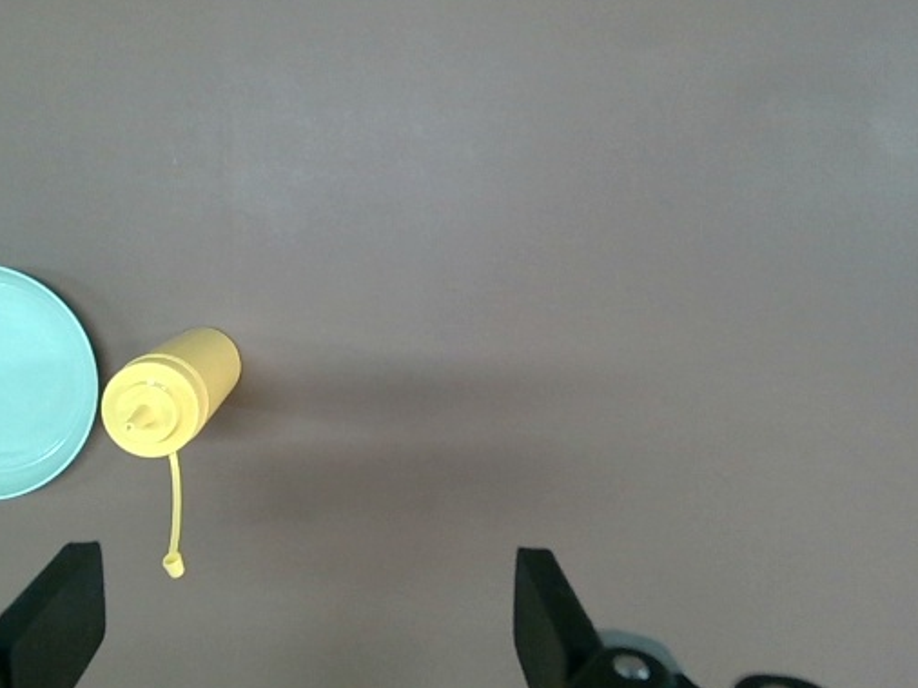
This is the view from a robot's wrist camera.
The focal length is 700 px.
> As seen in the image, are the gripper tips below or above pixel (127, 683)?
Above
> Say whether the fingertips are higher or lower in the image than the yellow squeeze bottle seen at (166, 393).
Lower
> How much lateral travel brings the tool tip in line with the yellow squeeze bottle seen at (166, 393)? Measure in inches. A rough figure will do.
Left: 4 inches
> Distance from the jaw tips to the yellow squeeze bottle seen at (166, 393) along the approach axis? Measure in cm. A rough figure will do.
~26 centimetres
